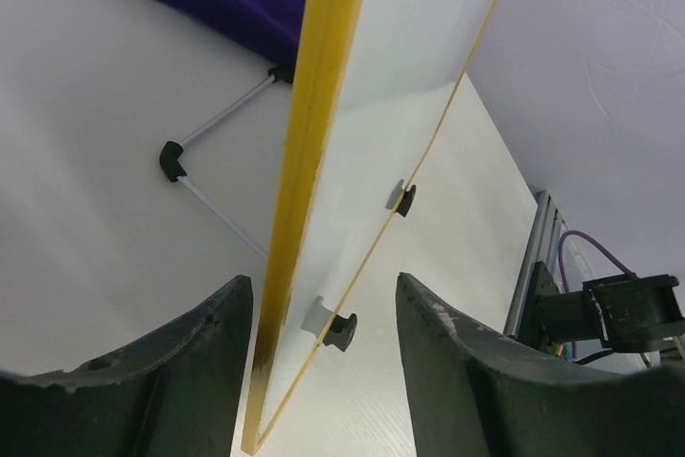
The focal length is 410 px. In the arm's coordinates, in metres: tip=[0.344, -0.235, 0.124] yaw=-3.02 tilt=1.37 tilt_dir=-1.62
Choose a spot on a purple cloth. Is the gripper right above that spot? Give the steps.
Purple cloth: pixel (261, 23)
Going straight down, the gripper lands at: (191, 329)
Offset right in the image ≈ 0.013 m
Offset up in the image ≈ 0.230 m
Image right, in the arm's axes = (cos(yaw), sin(yaw)) = (cos(-3.02), sin(-3.02)) = (-0.993, -0.121)
Image up, in the arm's axes = (-sin(yaw), cos(yaw)) = (0.121, -0.993)
Move = offset right × image right + offset up × image up = 0.013 × (-0.993, -0.121) + 0.230 × (0.121, -0.993) = (0.015, -0.230) m
New position = tip + move = (0.344, -0.235) + (0.015, -0.230) = (0.359, -0.465) m
Distance to move = √(0.015² + (-0.230)²) = 0.230 m
Lined up (within 0.02 m)? 0.230 ≥ 0.02, so no
